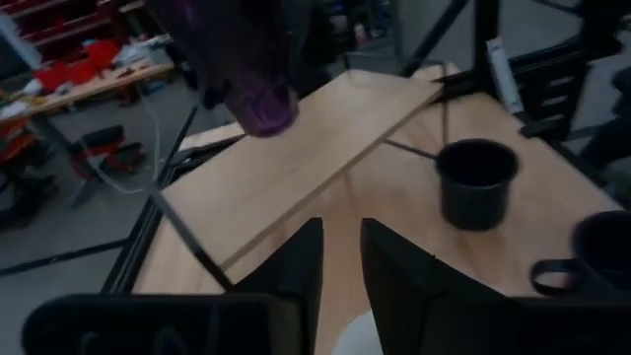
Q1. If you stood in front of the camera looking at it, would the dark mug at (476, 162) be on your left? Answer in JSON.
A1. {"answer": "yes"}

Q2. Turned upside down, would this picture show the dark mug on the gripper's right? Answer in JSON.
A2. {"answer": "no"}

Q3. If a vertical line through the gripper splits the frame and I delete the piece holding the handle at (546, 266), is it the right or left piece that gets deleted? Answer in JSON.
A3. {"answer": "right"}

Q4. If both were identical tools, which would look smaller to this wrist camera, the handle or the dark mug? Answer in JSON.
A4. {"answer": "the dark mug"}

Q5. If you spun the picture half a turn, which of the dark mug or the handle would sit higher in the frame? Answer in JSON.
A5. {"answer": "the handle"}

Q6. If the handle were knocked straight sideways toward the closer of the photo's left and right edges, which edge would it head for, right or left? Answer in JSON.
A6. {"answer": "right"}

